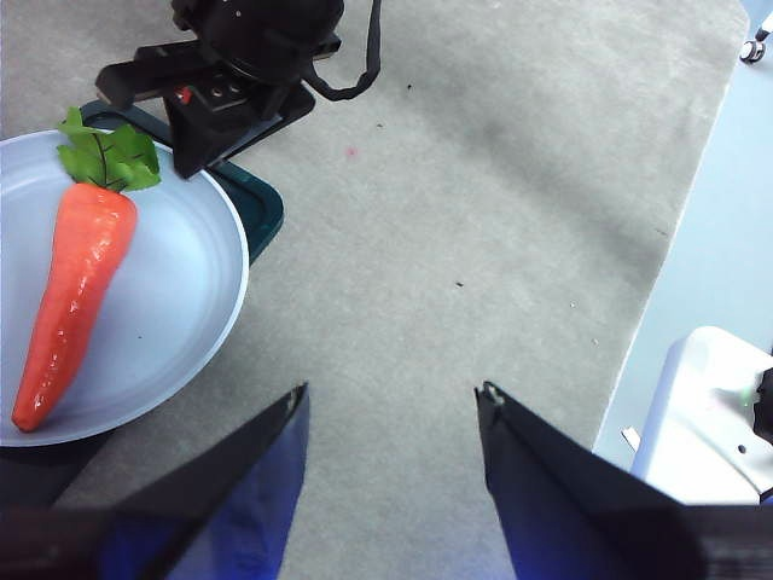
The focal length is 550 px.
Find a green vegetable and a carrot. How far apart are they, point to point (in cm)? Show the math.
Green vegetable: pixel (116, 160), depth ≈ 32.9 cm
Carrot: pixel (94, 216), depth ≈ 31.0 cm
Difference across the image ≈ 3.6 cm
Depth difference = 32.9 − 31.0 = 1.9 cm
Distance = √(difference across the image² + depth difference²) = √(3.6² + 1.9²) = 4.1 cm
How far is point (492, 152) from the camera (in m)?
0.456
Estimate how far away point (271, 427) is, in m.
0.095
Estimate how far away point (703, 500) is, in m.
0.351
